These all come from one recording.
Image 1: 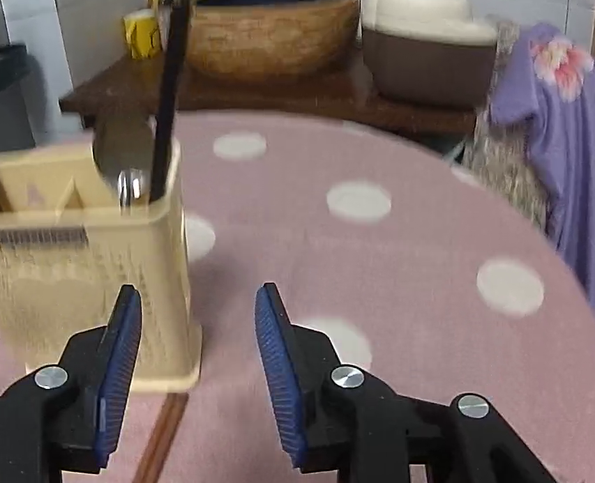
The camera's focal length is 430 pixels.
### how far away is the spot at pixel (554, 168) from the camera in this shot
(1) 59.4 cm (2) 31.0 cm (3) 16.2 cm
(1)

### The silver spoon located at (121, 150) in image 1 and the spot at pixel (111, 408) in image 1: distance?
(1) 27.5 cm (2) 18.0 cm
(2)

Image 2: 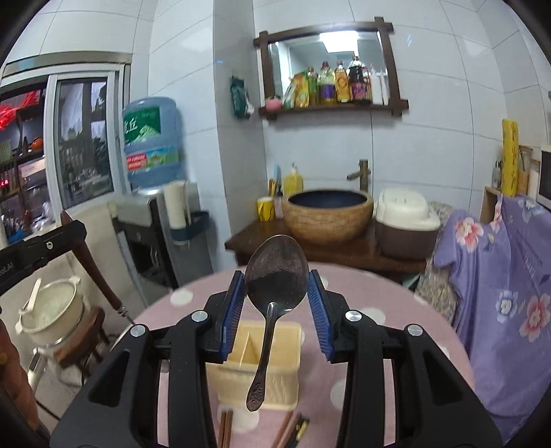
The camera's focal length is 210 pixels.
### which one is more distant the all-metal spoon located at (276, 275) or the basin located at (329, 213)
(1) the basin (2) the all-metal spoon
(1)

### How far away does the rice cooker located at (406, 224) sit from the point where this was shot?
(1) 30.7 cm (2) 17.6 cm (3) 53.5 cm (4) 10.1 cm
(3)

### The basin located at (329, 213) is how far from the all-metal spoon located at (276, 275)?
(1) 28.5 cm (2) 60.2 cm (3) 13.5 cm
(2)

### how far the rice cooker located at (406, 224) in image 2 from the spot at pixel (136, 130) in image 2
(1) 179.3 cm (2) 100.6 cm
(2)

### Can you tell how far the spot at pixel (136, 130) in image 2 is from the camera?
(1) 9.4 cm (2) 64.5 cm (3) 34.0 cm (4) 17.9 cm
(2)

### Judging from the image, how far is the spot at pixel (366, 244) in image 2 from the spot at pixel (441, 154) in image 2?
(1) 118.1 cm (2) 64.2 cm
(2)

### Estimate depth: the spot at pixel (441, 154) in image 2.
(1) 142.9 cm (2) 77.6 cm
(2)

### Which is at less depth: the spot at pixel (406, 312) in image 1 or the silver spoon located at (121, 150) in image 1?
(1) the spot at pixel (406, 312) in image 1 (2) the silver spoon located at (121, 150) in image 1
(2)

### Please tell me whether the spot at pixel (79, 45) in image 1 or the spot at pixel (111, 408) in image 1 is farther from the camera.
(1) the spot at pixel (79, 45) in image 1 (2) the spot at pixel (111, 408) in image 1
(1)

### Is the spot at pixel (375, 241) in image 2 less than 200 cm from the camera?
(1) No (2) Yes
(2)

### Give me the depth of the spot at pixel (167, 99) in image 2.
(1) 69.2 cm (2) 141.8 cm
(1)

